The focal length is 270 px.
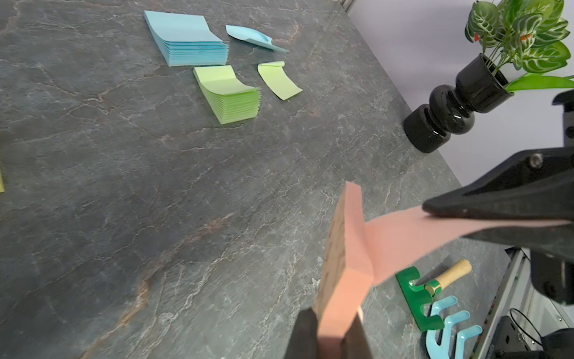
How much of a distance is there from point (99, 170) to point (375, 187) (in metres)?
0.344

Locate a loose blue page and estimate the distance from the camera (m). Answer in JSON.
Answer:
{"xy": [255, 37], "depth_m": 0.433}

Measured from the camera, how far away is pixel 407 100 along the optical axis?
0.645 m

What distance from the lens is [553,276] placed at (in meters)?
0.105

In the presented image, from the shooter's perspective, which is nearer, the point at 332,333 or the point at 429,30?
the point at 332,333

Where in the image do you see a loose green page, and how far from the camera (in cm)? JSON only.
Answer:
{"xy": [279, 80], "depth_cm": 43.0}

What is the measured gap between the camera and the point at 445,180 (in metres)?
0.533

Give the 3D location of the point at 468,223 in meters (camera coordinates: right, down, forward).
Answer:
(0.059, 0.013, 0.083)

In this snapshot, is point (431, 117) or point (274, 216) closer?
point (274, 216)

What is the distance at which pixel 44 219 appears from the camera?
0.231 meters

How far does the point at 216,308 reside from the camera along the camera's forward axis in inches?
9.91

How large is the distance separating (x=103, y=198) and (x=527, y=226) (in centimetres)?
28.7

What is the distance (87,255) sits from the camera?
0.232 m

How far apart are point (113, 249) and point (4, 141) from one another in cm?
11.5

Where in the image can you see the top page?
(403, 231)

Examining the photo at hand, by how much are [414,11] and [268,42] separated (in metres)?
0.387

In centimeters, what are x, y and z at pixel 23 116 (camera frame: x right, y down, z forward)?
(-21.7, -5.0, 25.6)

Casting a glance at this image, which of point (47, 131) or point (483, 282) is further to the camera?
point (483, 282)

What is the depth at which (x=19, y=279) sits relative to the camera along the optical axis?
0.211m

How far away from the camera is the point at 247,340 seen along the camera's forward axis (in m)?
0.251
